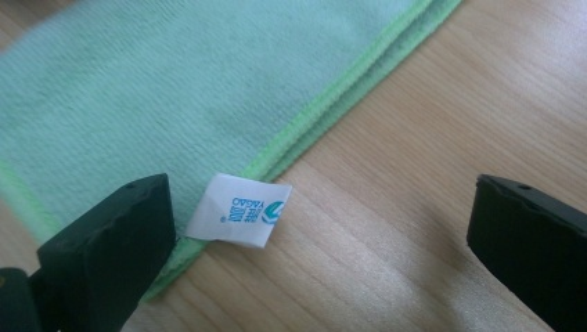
1. Give the position of the small white care label in the camera frame (x right, y up, z backward), in m.
[-0.017, -0.012, -0.098]
